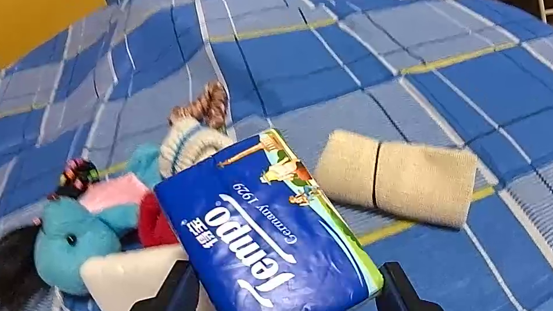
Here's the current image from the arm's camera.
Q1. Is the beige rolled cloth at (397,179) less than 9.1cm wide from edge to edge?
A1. yes

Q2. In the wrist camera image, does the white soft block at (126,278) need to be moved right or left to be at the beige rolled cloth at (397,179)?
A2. right

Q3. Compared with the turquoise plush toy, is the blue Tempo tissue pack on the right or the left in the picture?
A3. right

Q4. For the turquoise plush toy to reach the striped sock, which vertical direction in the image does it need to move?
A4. up

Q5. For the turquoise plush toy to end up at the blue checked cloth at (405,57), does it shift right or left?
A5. right

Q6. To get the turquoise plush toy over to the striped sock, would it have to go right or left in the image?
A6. right

